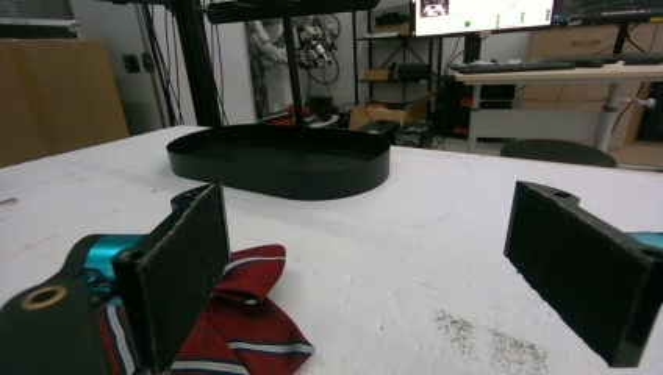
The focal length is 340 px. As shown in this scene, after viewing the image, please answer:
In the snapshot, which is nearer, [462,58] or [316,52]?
[462,58]

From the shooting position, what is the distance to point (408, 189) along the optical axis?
1.090 feet

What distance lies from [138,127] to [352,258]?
94.35 inches

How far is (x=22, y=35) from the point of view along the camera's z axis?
6.073 feet

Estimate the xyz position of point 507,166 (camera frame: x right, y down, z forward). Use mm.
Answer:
(195, -23, 375)

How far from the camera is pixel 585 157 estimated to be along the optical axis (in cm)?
106.1

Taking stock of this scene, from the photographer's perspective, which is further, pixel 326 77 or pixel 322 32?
pixel 326 77

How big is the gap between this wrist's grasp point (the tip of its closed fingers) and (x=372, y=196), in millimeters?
214

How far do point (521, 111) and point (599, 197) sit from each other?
1.72 metres

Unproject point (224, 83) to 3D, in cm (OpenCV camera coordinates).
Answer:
(-80.0, -77.6, 254.2)

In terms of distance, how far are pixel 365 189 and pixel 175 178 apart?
0.23m

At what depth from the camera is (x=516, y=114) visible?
177.2cm

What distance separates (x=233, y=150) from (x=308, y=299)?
35.3cm

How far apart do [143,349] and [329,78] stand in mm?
3900

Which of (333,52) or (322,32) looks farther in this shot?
(333,52)

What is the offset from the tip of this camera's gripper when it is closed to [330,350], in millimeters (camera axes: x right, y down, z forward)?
(-9, 72, 49)

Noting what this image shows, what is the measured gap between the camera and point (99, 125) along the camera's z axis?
1.78 meters

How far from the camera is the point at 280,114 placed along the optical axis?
127.34 inches

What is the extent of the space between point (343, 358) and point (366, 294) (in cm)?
4.6

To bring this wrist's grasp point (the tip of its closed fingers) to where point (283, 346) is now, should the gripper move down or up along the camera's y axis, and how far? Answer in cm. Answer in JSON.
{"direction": "down", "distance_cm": 6.7}

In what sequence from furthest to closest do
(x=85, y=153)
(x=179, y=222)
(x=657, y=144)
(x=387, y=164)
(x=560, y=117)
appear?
(x=657, y=144)
(x=560, y=117)
(x=85, y=153)
(x=387, y=164)
(x=179, y=222)

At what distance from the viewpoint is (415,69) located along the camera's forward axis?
3049mm

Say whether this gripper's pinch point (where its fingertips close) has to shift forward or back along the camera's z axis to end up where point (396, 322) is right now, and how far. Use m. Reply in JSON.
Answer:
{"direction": "forward", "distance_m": 0.063}

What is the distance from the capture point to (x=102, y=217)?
314mm

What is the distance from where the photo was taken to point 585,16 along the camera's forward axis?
148.4 centimetres

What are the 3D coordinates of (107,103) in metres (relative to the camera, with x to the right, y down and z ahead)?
(-1.206, -0.448, 1.818)

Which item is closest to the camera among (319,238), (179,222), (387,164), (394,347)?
(179,222)
